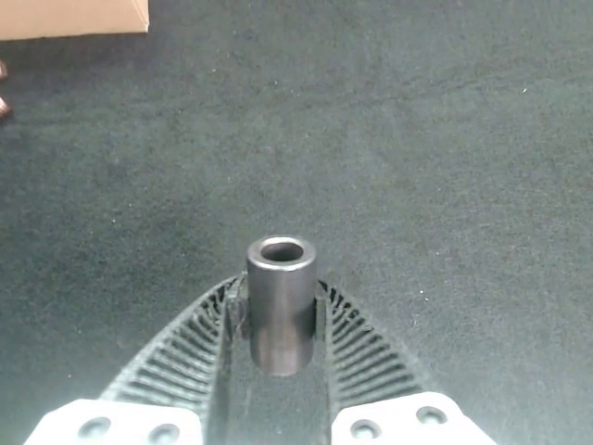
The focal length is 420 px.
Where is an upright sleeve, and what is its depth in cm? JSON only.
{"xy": [279, 324], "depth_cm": 11.8}
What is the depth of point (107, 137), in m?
0.207
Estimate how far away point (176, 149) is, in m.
0.207
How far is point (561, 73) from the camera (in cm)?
22.6
